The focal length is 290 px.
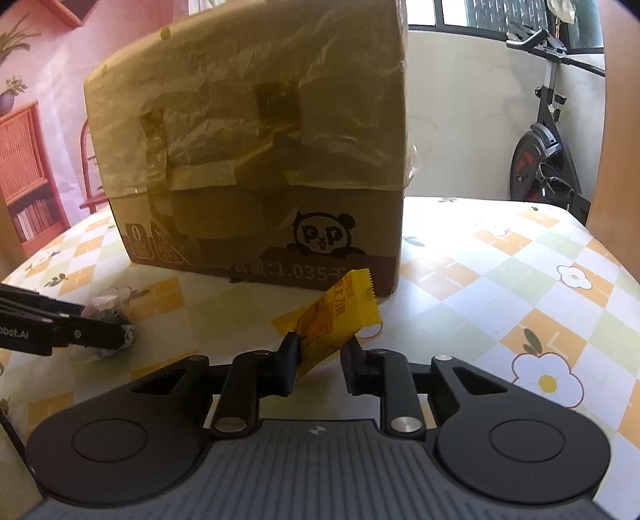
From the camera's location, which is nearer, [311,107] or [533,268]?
[311,107]

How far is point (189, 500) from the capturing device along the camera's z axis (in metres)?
0.033

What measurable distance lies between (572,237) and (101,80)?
52.2 centimetres

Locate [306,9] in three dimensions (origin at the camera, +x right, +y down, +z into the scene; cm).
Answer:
(-0.6, -13.8, 11.7)

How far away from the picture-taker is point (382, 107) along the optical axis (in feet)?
0.466

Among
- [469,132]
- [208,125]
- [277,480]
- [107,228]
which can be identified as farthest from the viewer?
[469,132]

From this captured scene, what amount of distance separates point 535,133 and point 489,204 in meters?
0.980

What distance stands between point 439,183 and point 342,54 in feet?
4.917

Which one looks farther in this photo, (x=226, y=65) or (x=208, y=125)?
(x=208, y=125)

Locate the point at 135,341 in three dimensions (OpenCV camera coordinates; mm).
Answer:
(-138, 58, 192)

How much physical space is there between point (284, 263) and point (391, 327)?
0.293ft

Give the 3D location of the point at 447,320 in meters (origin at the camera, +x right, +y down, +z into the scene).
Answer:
(0.088, 0.037, 0.186)

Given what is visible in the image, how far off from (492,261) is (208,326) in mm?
244

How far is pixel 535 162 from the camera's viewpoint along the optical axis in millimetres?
919

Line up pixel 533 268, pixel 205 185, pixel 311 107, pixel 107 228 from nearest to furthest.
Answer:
pixel 311 107 < pixel 205 185 < pixel 533 268 < pixel 107 228

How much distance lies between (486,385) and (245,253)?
0.189 m

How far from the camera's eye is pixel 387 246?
189 mm

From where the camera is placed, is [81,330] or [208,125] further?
[208,125]

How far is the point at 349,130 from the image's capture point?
0.154 m

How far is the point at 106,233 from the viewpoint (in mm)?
393

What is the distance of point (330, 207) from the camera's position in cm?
18.3

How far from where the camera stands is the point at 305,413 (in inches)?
5.51

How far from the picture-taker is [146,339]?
193 millimetres
